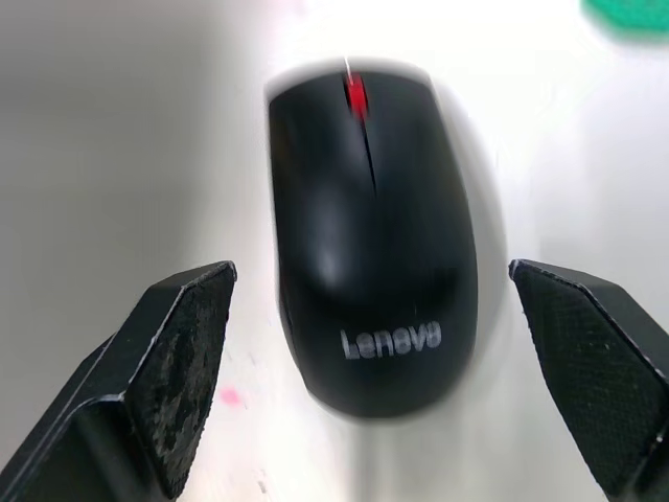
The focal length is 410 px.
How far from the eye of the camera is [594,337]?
0.07 metres

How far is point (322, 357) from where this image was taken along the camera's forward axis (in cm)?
10.3

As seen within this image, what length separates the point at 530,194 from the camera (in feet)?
0.47

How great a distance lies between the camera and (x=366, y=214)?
0.356ft

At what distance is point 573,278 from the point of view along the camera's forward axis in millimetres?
78

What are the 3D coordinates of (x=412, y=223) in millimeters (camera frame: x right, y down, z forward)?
(20, -5, 109)

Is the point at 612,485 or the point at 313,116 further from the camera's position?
the point at 313,116

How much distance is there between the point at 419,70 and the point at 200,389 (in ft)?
0.44

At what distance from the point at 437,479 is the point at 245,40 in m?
0.17

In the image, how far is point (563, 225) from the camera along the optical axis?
139mm

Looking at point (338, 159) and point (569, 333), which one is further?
point (338, 159)

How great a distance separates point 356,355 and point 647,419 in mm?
58

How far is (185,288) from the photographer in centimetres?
7.3

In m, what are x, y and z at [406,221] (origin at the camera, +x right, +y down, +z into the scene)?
(0.019, -0.006, 0.109)

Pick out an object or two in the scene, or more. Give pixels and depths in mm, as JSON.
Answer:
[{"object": "red scroll wheel", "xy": [358, 95], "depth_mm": 122}]

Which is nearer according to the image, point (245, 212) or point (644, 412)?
point (644, 412)

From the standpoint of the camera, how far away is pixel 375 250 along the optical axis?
105 millimetres

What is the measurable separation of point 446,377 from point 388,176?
0.06 m
